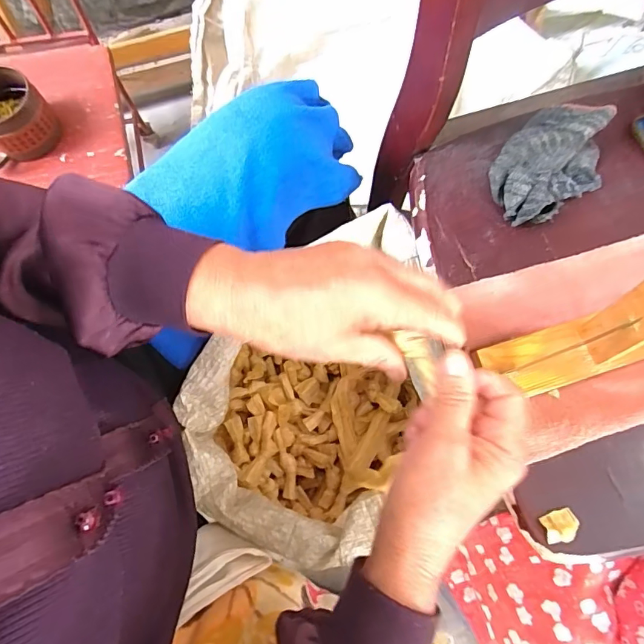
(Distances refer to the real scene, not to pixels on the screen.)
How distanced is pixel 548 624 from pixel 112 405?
0.579 meters

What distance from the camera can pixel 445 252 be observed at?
41.8 cm

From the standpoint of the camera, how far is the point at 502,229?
425mm

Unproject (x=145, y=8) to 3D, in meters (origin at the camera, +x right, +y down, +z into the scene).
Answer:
(-0.406, -0.721, 1.053)

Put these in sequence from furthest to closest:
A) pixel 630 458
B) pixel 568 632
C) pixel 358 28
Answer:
pixel 358 28 → pixel 568 632 → pixel 630 458

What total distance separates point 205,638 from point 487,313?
0.329 meters

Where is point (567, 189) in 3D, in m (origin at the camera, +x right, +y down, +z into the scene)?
(0.213, -0.115, 0.398)

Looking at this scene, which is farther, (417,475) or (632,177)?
(632,177)

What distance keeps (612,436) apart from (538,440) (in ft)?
0.194

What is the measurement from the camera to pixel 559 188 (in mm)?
401

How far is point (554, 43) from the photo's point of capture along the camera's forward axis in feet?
2.551

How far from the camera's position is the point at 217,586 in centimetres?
35.9

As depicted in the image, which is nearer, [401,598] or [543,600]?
[401,598]

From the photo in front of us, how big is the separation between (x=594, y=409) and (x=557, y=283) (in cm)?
11.0

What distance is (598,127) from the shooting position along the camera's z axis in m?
0.412

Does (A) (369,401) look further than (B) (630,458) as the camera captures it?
Yes

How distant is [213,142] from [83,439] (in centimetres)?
30.6

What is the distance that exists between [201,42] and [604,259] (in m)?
0.776

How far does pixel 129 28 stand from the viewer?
108.5 cm

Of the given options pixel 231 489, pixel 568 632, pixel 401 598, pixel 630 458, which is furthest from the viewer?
pixel 568 632

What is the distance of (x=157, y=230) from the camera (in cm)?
26.8

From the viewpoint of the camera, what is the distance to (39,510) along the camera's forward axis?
174 mm

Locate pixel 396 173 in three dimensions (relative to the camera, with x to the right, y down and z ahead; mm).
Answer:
(84, -168, 516)
